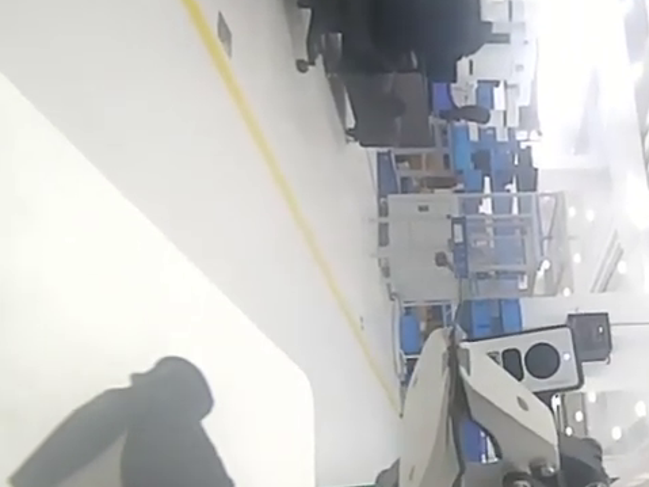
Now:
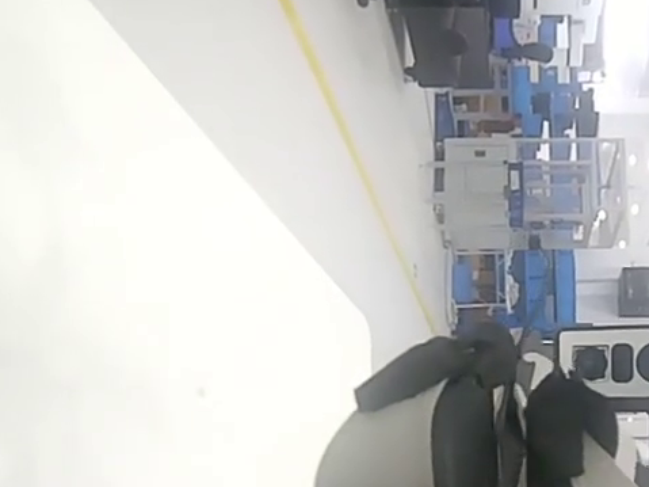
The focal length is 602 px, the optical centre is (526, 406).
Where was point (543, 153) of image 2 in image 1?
[486, 207]
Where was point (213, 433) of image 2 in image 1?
out of view
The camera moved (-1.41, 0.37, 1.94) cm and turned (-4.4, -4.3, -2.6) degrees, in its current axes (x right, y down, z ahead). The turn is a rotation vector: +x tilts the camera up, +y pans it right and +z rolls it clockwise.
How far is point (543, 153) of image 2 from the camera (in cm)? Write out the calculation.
In image 1: (486, 207)
Lens distortion: small
With the camera's turn undone = (486, 207) rotated by (4.4, 4.3, 2.6) degrees = (541, 154)
Disparity in x = 541 − 543 = -2 px, too small to triangulate
Depth by eye ≈ 508.1 cm
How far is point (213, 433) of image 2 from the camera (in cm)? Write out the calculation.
In image 1: out of view, so can't triangulate
Depth by eye ≈ 43.2 cm
